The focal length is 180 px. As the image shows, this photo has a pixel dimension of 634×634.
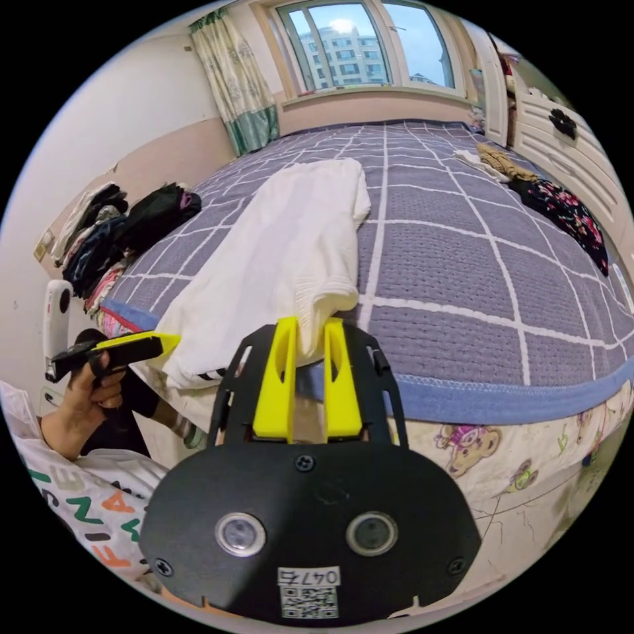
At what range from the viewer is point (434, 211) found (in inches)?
10.83

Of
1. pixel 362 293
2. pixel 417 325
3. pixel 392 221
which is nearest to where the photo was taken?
pixel 417 325

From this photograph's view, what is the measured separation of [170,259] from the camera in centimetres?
38.5

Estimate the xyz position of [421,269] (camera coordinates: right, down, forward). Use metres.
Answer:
(0.135, -0.068, 0.212)

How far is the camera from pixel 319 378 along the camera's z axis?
170 millimetres

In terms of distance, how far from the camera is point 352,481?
3.9 cm

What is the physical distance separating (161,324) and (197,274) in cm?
11.3

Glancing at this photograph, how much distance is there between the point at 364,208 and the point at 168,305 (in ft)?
1.34

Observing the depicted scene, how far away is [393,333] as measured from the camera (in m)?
0.18

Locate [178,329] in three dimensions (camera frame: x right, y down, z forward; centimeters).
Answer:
(-20.4, 1.1, 22.8)

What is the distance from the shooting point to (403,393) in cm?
14.6

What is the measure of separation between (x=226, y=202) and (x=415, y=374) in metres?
0.69

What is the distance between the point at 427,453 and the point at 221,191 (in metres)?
0.97

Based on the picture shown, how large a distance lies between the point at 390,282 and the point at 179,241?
0.59m

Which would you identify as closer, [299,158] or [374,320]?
[374,320]

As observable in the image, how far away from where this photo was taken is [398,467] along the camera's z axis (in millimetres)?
42

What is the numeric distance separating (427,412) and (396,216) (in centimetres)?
30.8

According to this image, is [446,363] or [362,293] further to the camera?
[362,293]

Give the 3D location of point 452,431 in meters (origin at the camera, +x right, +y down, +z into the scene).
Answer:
(0.121, 0.098, 0.121)

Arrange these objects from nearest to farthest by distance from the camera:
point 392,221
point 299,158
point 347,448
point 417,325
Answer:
point 347,448 → point 417,325 → point 392,221 → point 299,158

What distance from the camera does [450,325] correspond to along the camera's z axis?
165 millimetres

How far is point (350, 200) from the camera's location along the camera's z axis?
12.08 inches

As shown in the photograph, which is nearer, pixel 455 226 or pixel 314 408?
pixel 314 408
